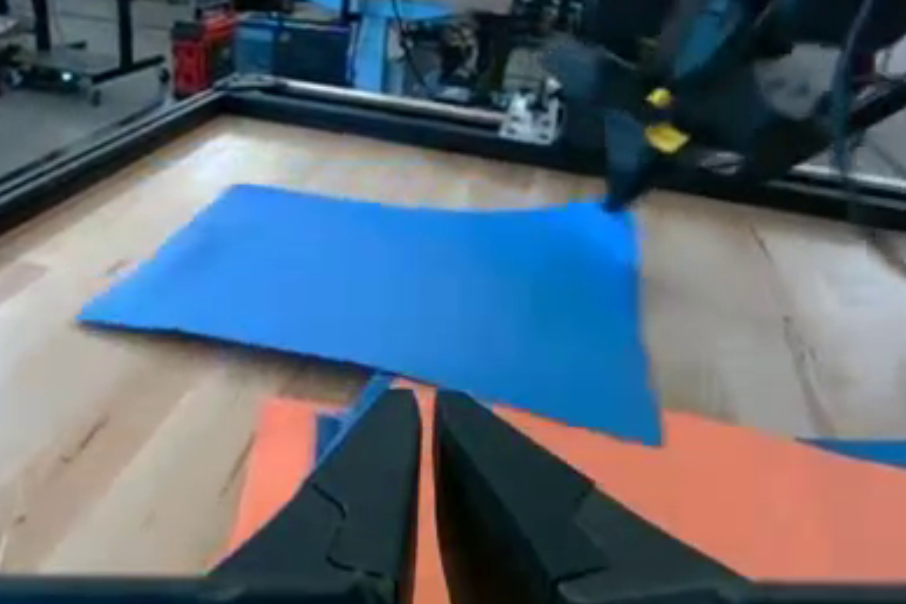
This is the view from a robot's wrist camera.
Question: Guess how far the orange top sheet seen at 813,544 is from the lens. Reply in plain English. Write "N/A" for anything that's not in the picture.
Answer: The distance from the camera to the orange top sheet seen at 813,544 is 30.6 centimeters.

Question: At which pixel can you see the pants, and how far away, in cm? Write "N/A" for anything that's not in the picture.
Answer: N/A

